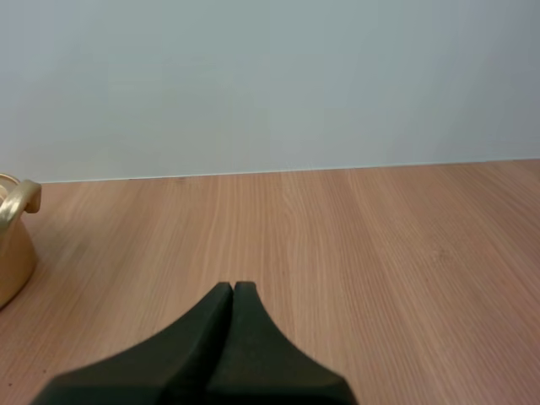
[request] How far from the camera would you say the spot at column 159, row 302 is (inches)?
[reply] About 10.5 inches from the camera.
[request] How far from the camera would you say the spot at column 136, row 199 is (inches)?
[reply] About 15.5 inches from the camera.
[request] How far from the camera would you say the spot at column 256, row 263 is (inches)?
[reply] About 11.8 inches from the camera.
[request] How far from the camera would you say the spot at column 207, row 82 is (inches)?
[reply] About 14.3 inches from the camera.
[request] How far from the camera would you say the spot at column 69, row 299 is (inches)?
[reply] About 10.8 inches from the camera.
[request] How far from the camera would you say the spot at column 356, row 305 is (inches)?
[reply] About 10.2 inches from the camera.
